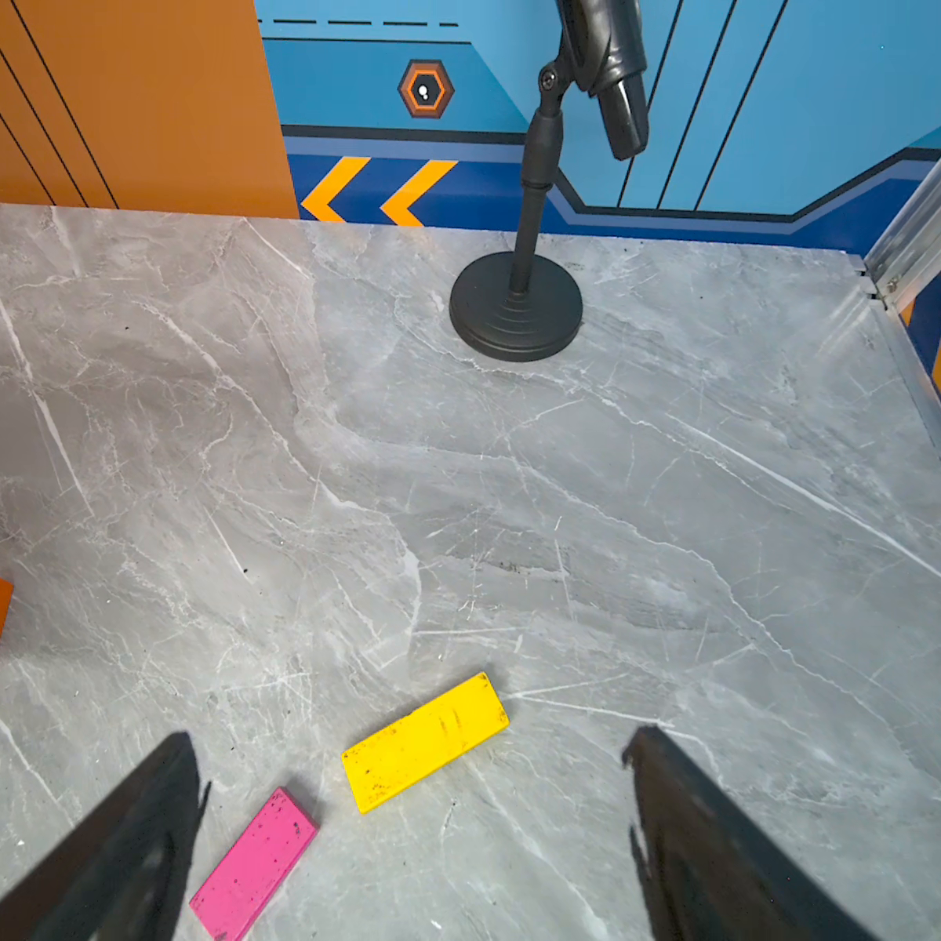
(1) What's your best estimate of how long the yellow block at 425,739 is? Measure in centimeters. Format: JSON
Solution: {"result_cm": 9.0}
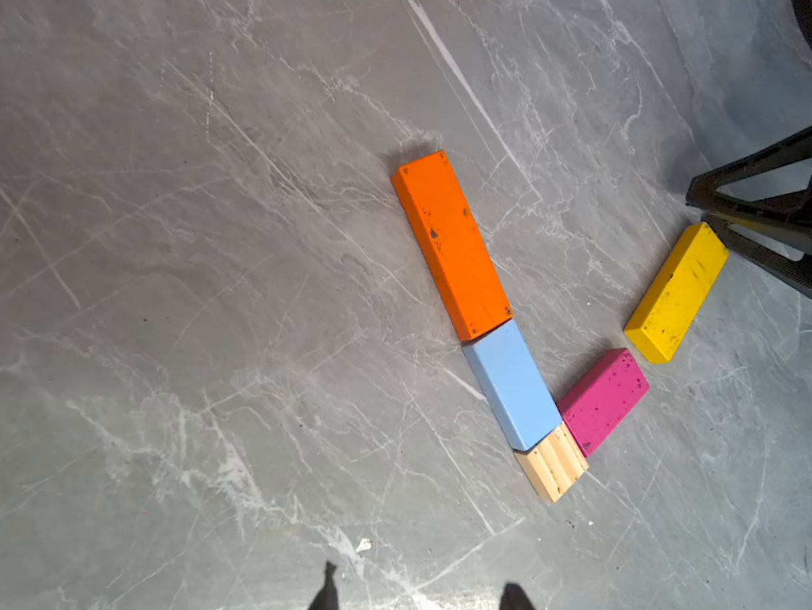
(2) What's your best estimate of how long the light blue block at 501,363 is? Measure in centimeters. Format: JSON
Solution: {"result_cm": 6.0}
